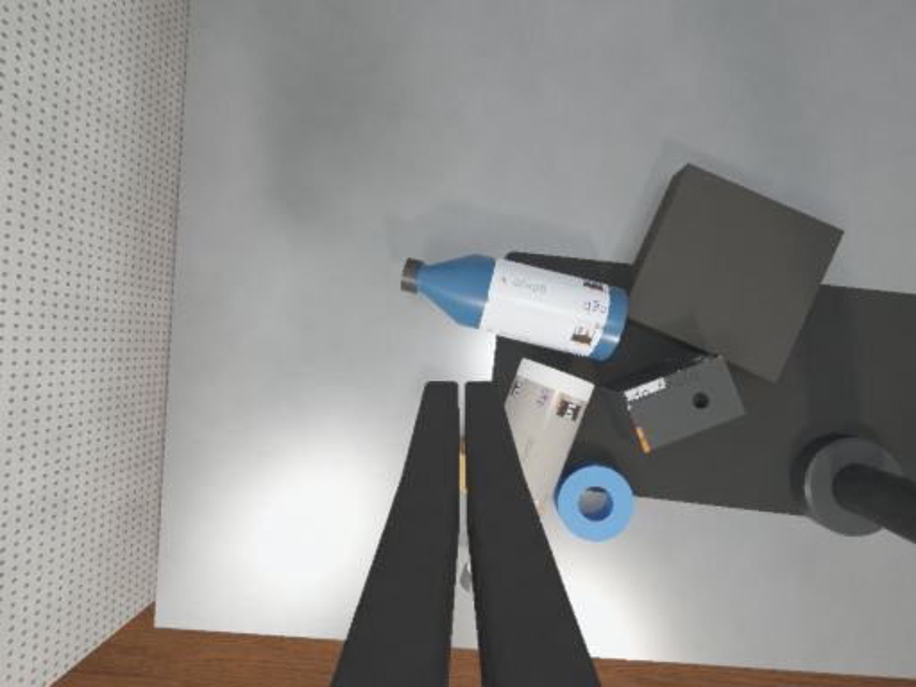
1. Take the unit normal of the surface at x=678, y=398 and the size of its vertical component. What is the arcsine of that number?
Approximately 90°
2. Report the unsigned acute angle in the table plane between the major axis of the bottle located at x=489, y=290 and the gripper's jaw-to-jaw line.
Approximately 15°
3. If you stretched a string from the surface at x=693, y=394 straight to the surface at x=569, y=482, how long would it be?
Approximately 13 cm
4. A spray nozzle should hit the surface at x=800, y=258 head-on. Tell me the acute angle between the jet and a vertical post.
Approximately 0°
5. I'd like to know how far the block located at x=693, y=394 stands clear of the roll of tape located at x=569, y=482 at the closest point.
Approximately 3 cm
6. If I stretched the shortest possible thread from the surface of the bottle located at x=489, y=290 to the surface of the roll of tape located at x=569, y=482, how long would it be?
Approximately 10 cm
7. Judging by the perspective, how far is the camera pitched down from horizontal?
Approximately 89°
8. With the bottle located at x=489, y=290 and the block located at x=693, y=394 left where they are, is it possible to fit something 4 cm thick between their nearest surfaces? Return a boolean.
False
